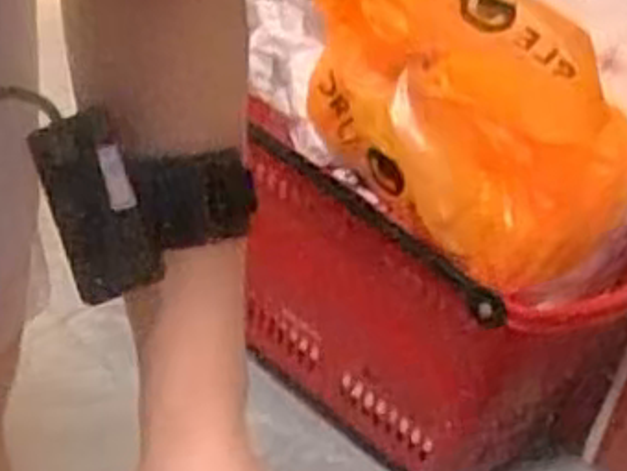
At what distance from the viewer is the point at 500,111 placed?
102.0 centimetres

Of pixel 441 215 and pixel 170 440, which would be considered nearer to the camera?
pixel 170 440

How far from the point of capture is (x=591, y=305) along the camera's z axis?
3.947ft

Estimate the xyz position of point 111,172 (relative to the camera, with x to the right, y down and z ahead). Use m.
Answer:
(-0.075, -0.023, 0.439)

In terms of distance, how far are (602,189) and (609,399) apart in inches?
18.76

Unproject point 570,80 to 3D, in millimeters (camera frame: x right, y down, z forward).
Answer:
(211, -128, 1005)

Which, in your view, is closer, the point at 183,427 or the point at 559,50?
the point at 183,427

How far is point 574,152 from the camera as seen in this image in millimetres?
997

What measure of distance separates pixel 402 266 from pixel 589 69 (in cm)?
25.0

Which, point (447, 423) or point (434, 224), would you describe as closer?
point (434, 224)

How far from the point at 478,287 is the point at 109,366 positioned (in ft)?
1.698

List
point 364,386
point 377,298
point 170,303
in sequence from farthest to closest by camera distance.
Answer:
point 364,386 → point 377,298 → point 170,303

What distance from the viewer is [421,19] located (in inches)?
40.53

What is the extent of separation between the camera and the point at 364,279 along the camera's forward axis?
3.843 feet

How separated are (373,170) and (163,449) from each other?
0.655 meters

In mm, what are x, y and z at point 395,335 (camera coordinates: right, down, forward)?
(81, 99, 1199)

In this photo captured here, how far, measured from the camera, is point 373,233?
3.694 feet

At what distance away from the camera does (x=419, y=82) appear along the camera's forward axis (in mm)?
1045

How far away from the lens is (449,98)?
3.390ft

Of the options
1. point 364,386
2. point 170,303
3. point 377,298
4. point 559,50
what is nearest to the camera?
point 170,303

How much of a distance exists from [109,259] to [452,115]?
2.110ft

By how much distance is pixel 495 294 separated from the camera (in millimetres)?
1060

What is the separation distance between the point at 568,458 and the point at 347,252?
463mm
